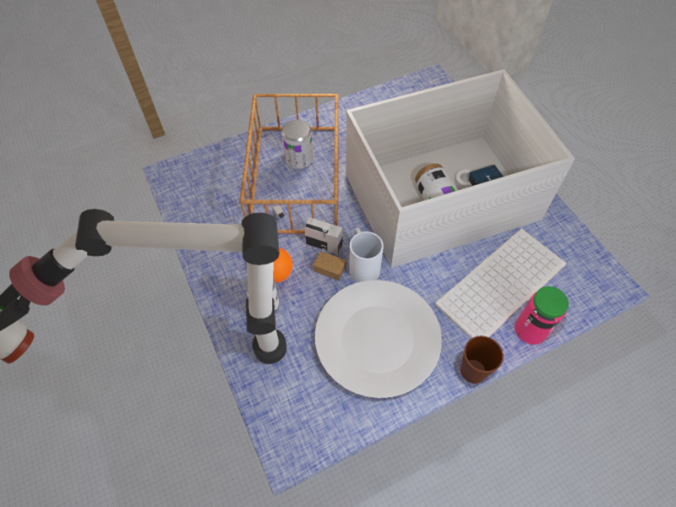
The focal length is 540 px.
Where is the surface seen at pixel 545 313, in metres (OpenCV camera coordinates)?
(0.397, 0.116, 1.031)

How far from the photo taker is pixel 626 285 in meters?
1.22

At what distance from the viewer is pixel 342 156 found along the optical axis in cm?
142.9

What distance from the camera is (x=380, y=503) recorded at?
5.432 feet

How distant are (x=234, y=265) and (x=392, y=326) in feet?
1.28

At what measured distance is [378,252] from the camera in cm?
120.6

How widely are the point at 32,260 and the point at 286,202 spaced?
0.51 meters

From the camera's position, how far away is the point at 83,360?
190.5 cm

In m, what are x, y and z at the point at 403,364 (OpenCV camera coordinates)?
(0.136, 0.231, 1.119)

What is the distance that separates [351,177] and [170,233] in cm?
62.4

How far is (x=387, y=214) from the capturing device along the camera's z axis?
1.15 metres

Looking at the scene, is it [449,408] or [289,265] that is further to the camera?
[449,408]

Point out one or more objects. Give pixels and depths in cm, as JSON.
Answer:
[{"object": "cup", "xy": [481, 358], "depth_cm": 110.9}, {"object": "plate", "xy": [378, 339], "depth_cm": 114.9}, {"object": "keyboard", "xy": [499, 285], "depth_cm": 120.6}]

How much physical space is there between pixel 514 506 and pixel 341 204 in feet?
3.56

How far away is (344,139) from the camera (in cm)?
146.3

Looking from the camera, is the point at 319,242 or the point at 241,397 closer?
the point at 241,397

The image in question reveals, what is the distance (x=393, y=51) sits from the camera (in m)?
2.79

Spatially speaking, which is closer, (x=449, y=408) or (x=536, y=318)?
(x=536, y=318)
